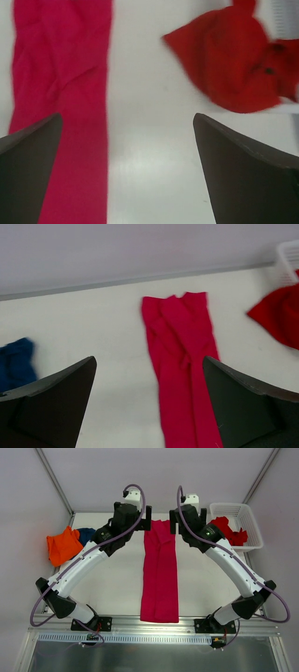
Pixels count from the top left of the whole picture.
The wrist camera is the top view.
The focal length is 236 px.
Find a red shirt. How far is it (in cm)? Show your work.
Location: (233, 61)
Edge pixels: (216, 10), (279, 104)
Size in pixels = sqrt((279 - 216)^2 + (104 - 10)^2) = 113 px
Physical size: about 22.4 cm
Distance = focal length * physical size / size in pixels = 236 * 22.4 / 113 = 46.8 cm
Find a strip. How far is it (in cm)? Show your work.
Location: (60, 78)
Edge pixels: (13, 108), (106, 111)
Size in pixels = sqrt((106 - 13)^2 + (111 - 108)^2) = 93 px
Physical size: about 17.6 cm
Distance = focal length * physical size / size in pixels = 236 * 17.6 / 93 = 44.7 cm
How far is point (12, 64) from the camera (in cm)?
47.2
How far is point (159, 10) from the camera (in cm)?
57.7
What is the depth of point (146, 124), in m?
0.497
